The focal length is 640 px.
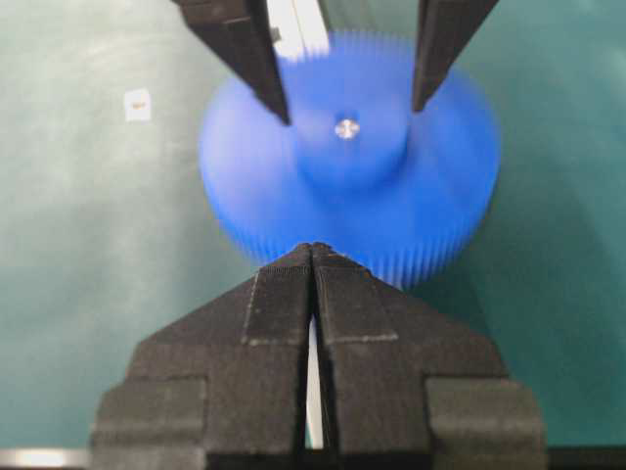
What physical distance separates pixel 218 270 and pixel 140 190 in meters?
0.080

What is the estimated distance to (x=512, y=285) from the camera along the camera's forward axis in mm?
339

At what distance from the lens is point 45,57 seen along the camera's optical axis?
467 mm

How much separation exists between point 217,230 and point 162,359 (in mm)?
284

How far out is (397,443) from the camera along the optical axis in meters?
0.078

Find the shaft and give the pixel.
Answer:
(347, 128)

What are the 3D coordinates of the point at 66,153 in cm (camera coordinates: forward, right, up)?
(41.3, -15.8, 5.9)

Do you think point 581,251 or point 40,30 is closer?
point 581,251

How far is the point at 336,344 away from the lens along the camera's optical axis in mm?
96

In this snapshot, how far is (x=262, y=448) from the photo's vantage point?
7.8cm

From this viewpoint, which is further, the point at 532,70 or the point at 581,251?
the point at 532,70

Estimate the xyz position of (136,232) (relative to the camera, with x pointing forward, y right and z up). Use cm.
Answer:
(37.4, -10.2, 0.7)

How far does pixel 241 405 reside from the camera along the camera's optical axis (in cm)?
8.0

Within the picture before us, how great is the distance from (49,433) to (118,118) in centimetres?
21.1

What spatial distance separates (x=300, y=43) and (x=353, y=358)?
36.2cm

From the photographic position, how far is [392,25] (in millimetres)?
460

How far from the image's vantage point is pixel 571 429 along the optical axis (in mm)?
296

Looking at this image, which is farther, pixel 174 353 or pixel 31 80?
pixel 31 80
